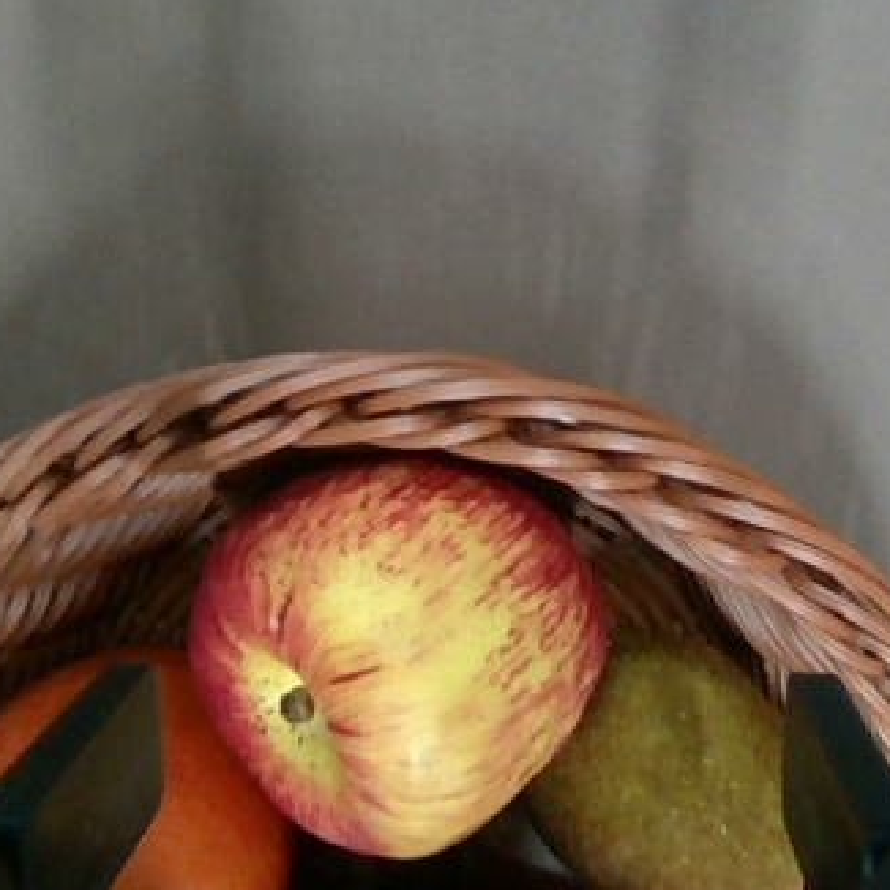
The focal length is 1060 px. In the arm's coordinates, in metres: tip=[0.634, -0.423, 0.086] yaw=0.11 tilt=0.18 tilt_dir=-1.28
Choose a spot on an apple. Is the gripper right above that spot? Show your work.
Apple: at (397, 637)
Spot straight below the gripper: (475, 721)
Gap right in the picture ≈ -0.011 m
Gap up in the picture ≈ 0.014 m
Picture right, in the arm's axes = (cos(yaw), sin(yaw)) = (cos(0.11), sin(0.11)) = (0.994, 0.110)
Picture up, in the arm's axes = (-sin(yaw), cos(yaw)) = (-0.110, 0.994)
Move = gap right * picture right + gap up * picture up = -0.011 * (0.994, 0.110) + 0.014 * (-0.110, 0.994) = (-0.012, 0.013) m
Target = tip + move = (0.634, -0.423) + (-0.012, 0.013) = (0.622, -0.410) m
Distance to move = sqrt((-0.012)^2 + 0.013^2) = 0.018 m
Lined up (within 0.02 m)? 0.018 < 0.02, so yes
